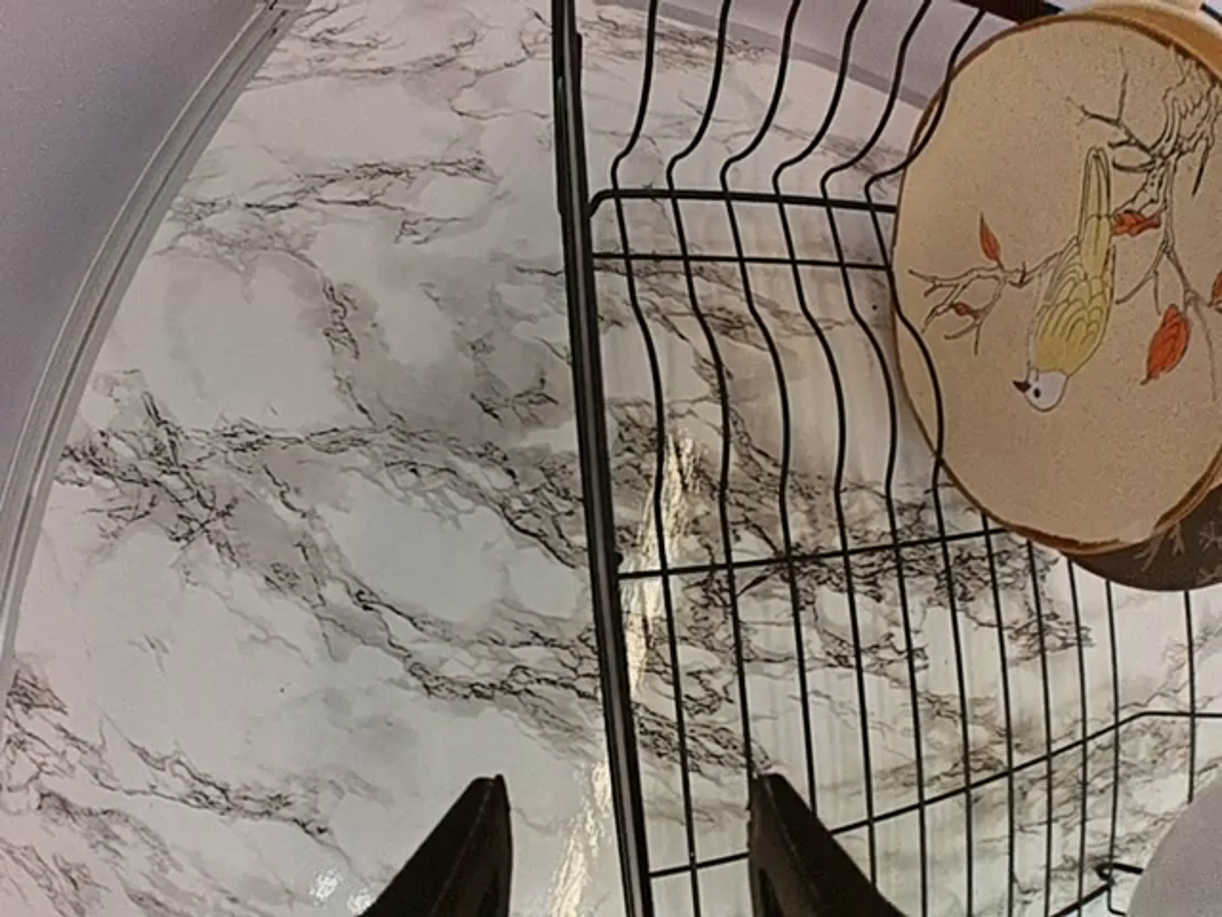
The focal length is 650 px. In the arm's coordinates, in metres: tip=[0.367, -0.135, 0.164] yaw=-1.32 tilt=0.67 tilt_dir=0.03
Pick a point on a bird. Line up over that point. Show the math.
Bird: pixel (1075, 304)
Where the gripper would land: (565, 696)
Error right in the image ≈ 0.178 m
Error up in the image ≈ 0.132 m
Image right, in the arm's axes = (cos(yaw), sin(yaw)) = (cos(-1.32), sin(-1.32)) = (0.248, -0.969)
Image up, in the arm's axes = (-sin(yaw), cos(yaw)) = (0.969, 0.248)
Move = error right × image right + error up × image up = 0.178 × (0.248, -0.969) + 0.132 × (0.969, 0.248) = (0.172, -0.140) m
New position = tip + move = (0.367, -0.135) + (0.172, -0.140) = (0.539, -0.275) m
Distance to move = √(0.172² + (-0.140)²) = 0.222 m
Lined up before the move (within 0.02 m)? 0.222 ≥ 0.02, so no
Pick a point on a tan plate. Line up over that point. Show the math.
Tan plate: pixel (1058, 249)
Where the gripper would land: (565, 696)
Error right in the image ≈ 0.177 m
Error up in the image ≈ 0.155 m
Image right, in the arm's axes = (cos(yaw), sin(yaw)) = (cos(-1.32), sin(-1.32)) = (0.248, -0.969)
Image up, in the arm's axes = (-sin(yaw), cos(yaw)) = (0.969, 0.248)
Move = error right × image right + error up × image up = 0.177 × (0.248, -0.969) + 0.155 × (0.969, 0.248) = (0.194, -0.133) m
New position = tip + move = (0.367, -0.135) + (0.194, -0.133) = (0.561, -0.268) m
Distance to move = √(0.194² + (-0.133)²) = 0.235 m
Lined up before the move (within 0.02 m)? 0.235 ≥ 0.02, so no
